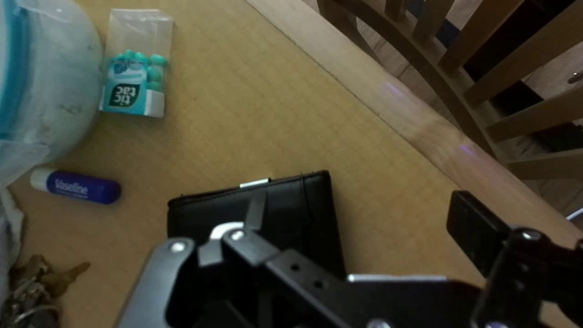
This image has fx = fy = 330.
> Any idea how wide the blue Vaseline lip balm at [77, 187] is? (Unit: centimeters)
About 1.8 centimeters
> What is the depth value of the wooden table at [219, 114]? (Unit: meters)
About 0.230 meters
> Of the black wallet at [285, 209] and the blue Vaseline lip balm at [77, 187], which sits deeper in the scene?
The blue Vaseline lip balm
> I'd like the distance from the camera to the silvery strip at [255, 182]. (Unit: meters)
About 0.216 meters
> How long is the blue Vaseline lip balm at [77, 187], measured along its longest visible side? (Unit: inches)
About 2.8 inches
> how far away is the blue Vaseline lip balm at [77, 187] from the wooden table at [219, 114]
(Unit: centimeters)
About 11.7 centimeters
